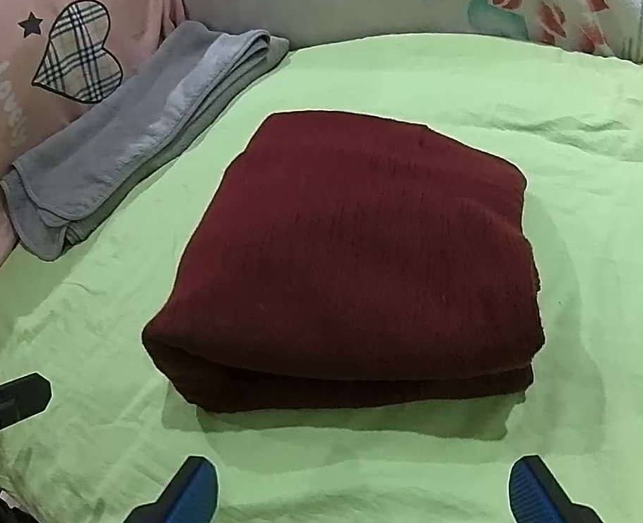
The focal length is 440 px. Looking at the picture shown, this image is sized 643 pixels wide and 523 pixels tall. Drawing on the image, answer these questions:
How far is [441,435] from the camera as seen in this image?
0.690 feet

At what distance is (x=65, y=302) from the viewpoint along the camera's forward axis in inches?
16.33

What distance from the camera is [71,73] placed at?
2.047ft

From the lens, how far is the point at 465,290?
197 mm

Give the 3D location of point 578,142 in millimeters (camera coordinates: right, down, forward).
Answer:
(244, -129, 365)

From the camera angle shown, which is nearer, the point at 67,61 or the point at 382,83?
the point at 382,83

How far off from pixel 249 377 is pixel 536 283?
6.42 inches

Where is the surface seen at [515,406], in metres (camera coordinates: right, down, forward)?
(0.105, 0.076, 0.210)

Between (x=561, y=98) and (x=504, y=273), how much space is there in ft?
1.088

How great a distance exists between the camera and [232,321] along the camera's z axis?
21.8cm

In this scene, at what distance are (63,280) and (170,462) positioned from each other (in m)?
0.320

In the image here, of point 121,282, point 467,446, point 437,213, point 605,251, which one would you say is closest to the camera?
point 467,446

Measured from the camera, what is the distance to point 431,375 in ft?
0.644

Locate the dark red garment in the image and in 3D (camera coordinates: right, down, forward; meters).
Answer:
[360, 261], at (0.020, 0.000, 0.223)

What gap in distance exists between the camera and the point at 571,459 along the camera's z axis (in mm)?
170

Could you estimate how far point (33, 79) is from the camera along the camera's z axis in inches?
21.92

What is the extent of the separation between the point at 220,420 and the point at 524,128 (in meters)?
0.381

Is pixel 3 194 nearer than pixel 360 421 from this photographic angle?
No
